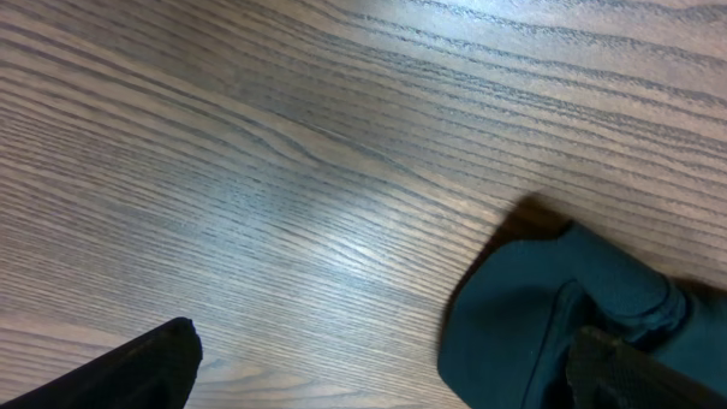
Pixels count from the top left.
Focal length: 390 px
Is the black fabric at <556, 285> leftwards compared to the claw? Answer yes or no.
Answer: No.
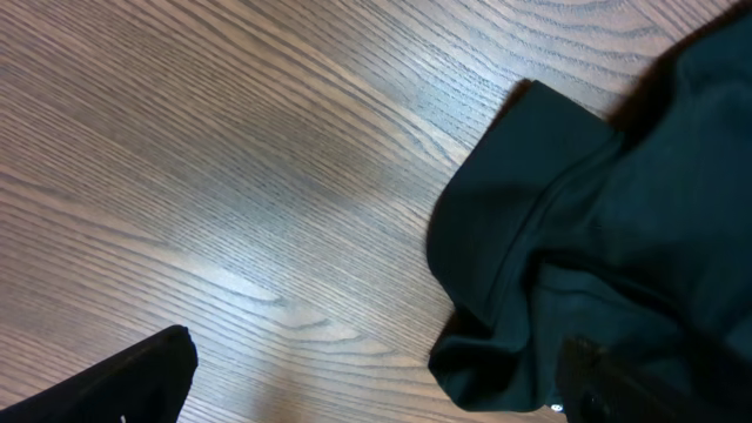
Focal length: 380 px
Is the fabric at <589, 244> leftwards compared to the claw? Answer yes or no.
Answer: No.
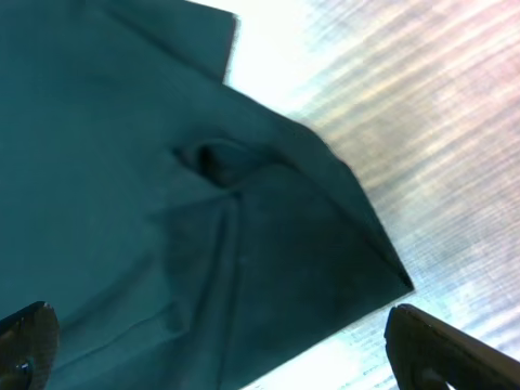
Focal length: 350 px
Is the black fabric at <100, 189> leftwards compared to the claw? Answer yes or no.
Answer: Yes.
